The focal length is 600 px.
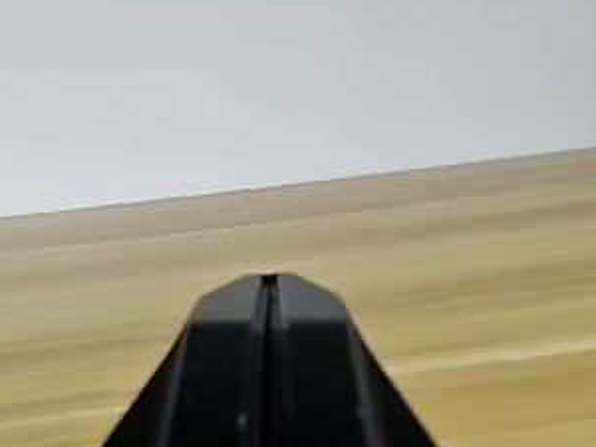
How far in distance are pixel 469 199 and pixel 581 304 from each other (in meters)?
0.248

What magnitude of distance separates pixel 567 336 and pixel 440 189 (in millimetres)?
322

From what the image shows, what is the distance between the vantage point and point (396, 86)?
66.9 centimetres

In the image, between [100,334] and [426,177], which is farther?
[426,177]

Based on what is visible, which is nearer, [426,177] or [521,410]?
[521,410]

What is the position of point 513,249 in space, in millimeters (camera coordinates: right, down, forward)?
(161, 20, 462)

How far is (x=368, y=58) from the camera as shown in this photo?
0.657 m

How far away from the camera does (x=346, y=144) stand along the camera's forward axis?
26.52 inches

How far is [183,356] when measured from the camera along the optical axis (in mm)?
73

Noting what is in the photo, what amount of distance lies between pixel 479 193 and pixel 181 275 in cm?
33.0

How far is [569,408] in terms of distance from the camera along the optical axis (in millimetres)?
277

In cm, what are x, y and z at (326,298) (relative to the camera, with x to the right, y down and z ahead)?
(0.4, 1.1, 8.5)

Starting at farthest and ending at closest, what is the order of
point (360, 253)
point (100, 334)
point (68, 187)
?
1. point (68, 187)
2. point (360, 253)
3. point (100, 334)

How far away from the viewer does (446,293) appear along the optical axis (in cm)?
39.8

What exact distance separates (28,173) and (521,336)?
0.497 metres

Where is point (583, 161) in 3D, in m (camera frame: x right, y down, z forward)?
(0.319, -0.069, 0.699)

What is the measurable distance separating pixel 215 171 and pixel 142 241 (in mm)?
135

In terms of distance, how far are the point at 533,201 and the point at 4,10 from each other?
1.736 feet

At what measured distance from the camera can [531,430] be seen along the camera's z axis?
0.265 metres

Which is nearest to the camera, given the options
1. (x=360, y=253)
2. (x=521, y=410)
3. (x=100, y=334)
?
(x=521, y=410)

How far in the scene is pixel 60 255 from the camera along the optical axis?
0.537 m

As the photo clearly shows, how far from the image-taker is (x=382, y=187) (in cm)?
65.5
